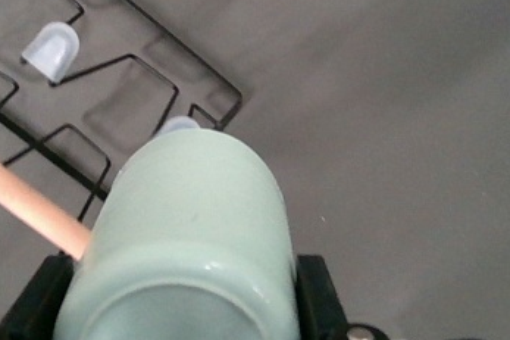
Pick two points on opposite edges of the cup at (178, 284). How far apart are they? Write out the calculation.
Physical size ≈ 5.0 cm
Edge pixels: (71, 284), (293, 284)
Size in pixels = 293 - 71 = 222 px
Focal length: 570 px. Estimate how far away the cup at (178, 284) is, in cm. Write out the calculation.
Depth = focal length × physical size / size in pixels = 570 × 5.0 / 222 = 12.8 cm
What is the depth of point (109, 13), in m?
0.407
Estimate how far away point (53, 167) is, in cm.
43.2
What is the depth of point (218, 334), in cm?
11.9
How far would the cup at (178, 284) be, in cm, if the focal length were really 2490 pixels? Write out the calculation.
Depth = focal length × physical size / size in pixels = 2490 × 5.0 / 222 = 56.1 cm
